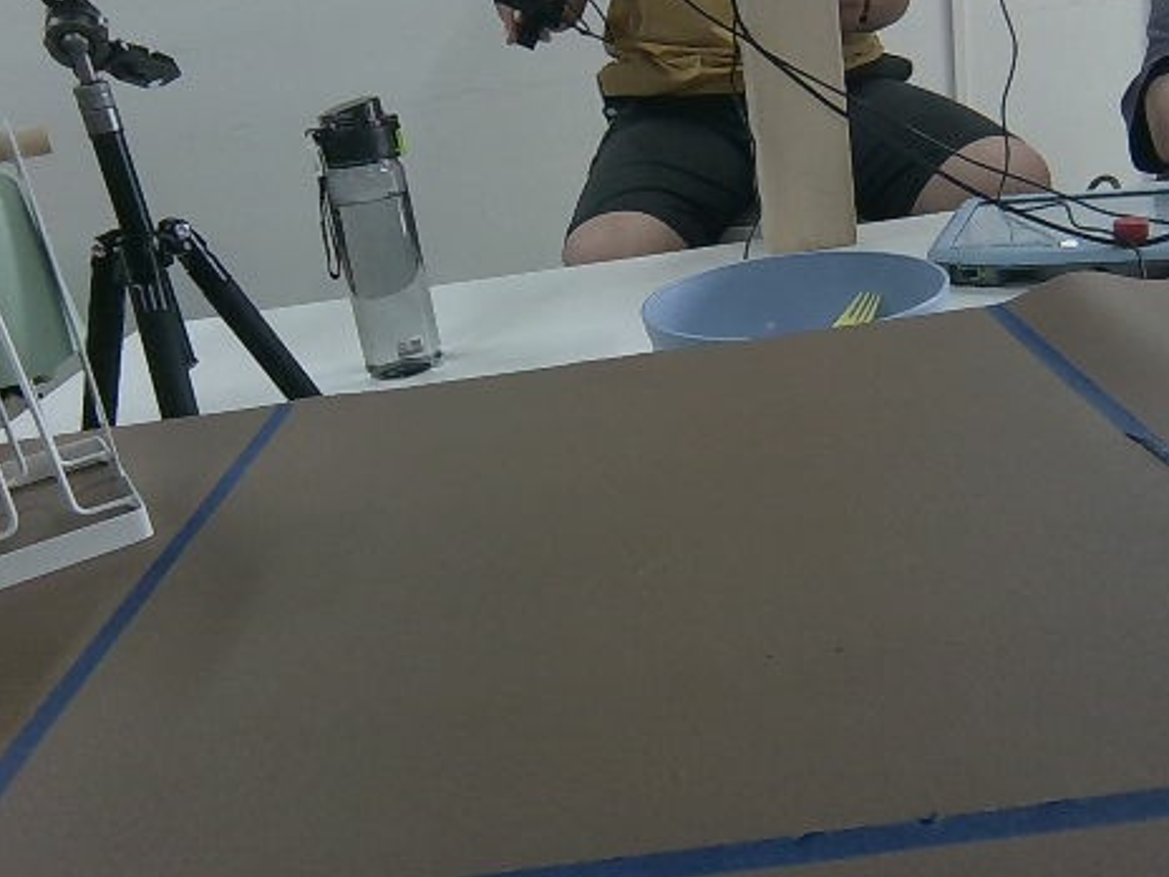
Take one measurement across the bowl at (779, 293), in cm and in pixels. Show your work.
Real size ≈ 19.8 cm
Opposite edges: (643, 317), (944, 269)
Apparent size = √((944 - 643)² + (317 - 269)²) = 305 px
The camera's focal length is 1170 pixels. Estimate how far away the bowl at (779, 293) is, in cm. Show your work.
Distance = focal length · real size / apparent size = 1170 · 19.8 / 305 = 76.0 cm
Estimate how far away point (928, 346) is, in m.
0.605
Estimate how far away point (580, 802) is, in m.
0.310
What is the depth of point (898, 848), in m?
0.279
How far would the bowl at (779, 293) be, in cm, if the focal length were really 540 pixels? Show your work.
Distance = focal length · real size / apparent size = 540 · 19.8 / 305 = 35.1 cm
